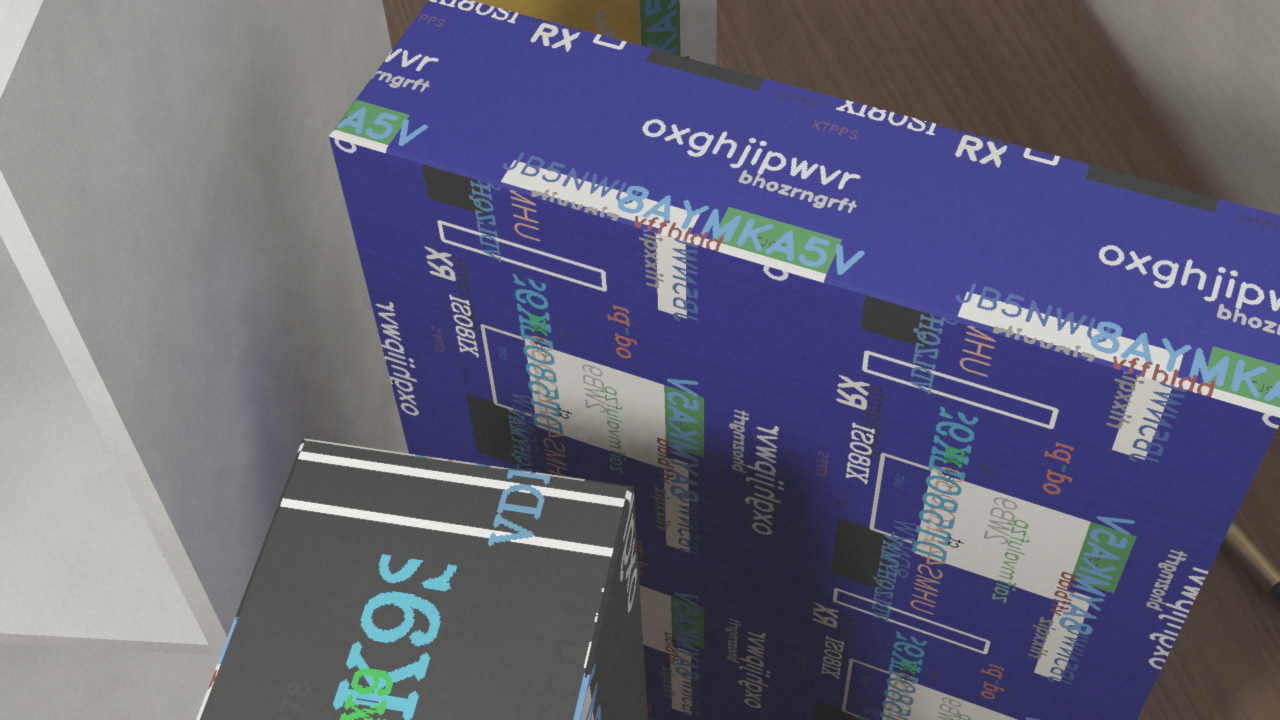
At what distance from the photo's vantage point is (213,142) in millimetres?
359

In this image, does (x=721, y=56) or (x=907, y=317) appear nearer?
(x=907, y=317)

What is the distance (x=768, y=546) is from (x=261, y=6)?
18.0 cm

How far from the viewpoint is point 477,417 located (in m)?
0.429

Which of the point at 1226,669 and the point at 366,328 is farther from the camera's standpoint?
the point at 1226,669

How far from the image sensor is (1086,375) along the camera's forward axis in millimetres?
322

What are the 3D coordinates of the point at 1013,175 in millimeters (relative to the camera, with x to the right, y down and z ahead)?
(78, -39, 347)

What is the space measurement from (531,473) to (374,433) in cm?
25.9

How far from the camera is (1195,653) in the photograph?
0.570 meters

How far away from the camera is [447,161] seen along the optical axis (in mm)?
354

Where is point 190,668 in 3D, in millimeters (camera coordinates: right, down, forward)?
(-154, 106, 570)

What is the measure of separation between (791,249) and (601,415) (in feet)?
0.283

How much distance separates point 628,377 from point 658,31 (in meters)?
0.259

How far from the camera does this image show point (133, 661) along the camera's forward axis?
0.573 metres

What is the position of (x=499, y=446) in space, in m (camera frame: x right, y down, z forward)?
(-0.037, 0.023, 0.436)

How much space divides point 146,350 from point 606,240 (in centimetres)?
9.6

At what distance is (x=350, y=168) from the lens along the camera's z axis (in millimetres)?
367

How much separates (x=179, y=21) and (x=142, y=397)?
7.7 cm

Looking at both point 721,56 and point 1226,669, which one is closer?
point 1226,669

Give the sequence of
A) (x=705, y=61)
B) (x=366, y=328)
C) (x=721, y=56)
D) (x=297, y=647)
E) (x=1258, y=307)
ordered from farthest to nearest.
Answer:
(x=721, y=56) → (x=705, y=61) → (x=366, y=328) → (x=1258, y=307) → (x=297, y=647)

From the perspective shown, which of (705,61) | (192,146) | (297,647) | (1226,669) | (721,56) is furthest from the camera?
(721,56)

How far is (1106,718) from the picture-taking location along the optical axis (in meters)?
0.418

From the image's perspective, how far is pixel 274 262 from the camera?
0.407m
